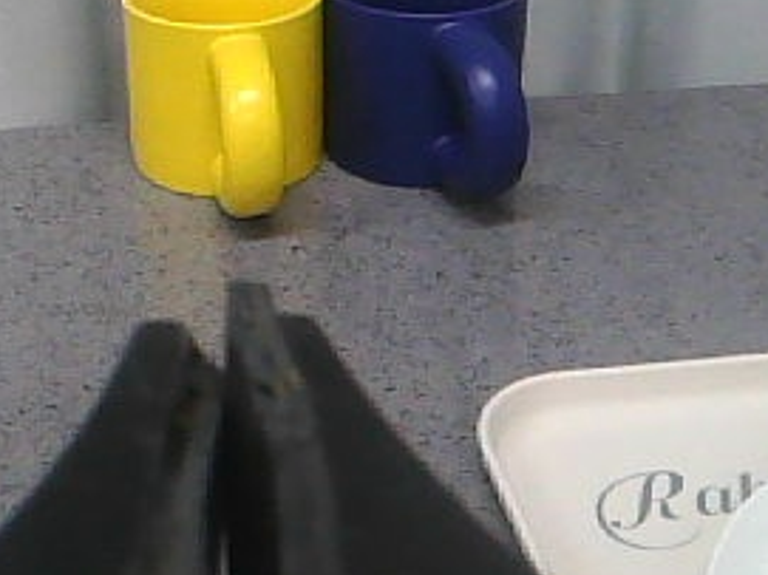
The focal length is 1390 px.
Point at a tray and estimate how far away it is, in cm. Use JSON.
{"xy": [622, 468], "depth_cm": 42.5}
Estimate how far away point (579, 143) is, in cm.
63.9
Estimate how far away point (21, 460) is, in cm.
44.3
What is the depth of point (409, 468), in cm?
9.1
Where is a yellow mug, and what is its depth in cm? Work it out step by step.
Position in the image: (225, 32)
Endpoints: (128, 89), (318, 89)
Size in pixels = 318 - 128 = 190 px
Actual size: about 8.3 cm
Depth = focal length * actual size / size in pixels = 1390 * 8.3 / 190 = 60.7 cm
